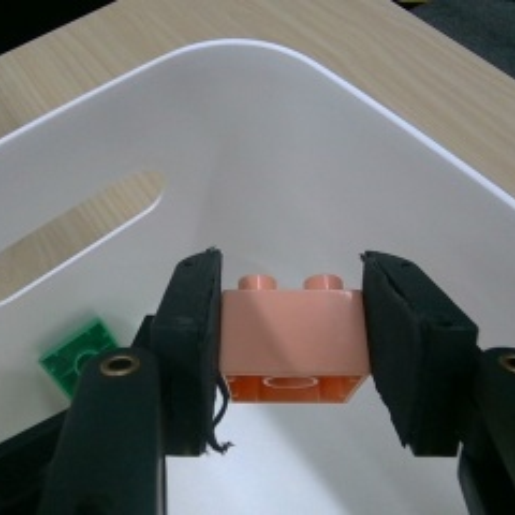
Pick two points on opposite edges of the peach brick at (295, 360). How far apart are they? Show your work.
Physical span ≈ 2.4 cm
Edge pixels: (295, 290), (295, 402)
Span in pixels = 402 - 290 = 112 px
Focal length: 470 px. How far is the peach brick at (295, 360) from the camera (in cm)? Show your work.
Distance = focal length · physical span / span in pixels = 470 · 2.4 / 112 = 10.1 cm
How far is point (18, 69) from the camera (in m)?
0.370
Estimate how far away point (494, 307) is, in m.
0.142
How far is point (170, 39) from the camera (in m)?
0.379
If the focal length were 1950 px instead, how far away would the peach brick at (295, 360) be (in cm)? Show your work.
Distance = focal length · physical span / span in pixels = 1950 · 2.4 / 112 = 41.8 cm
